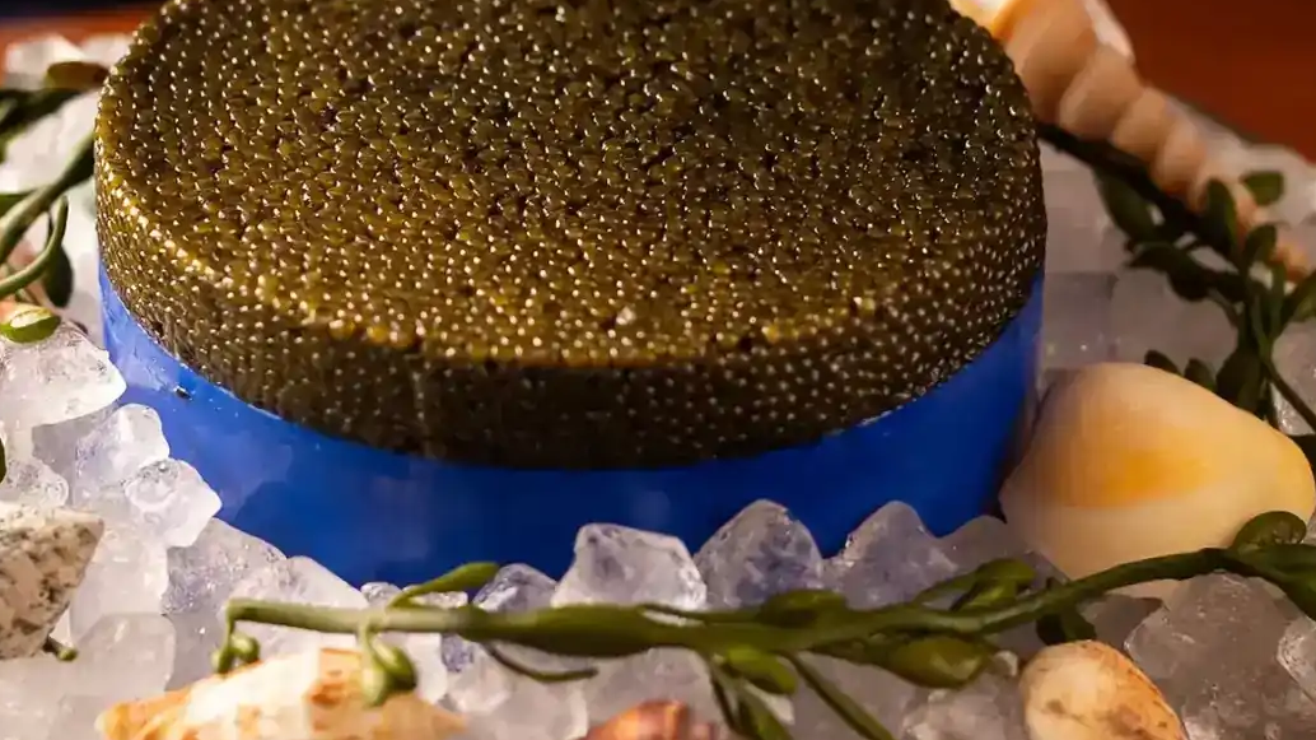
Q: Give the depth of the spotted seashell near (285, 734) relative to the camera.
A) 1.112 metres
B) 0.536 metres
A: B) 0.536 metres
